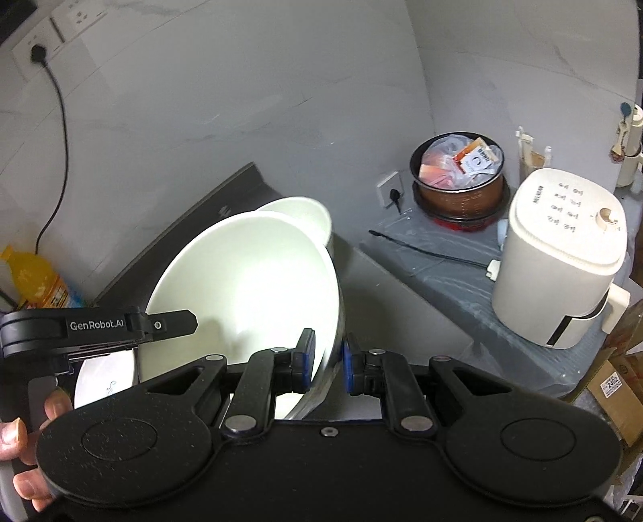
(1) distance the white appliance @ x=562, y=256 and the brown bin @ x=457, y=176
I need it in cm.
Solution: 33.7 cm
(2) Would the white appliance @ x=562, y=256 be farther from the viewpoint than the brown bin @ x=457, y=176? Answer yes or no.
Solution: No
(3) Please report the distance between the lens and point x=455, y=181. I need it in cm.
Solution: 57.6 cm
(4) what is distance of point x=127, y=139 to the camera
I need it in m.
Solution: 0.388 m
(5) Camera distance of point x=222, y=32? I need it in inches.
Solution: 14.9 in
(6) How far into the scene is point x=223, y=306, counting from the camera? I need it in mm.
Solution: 201 mm
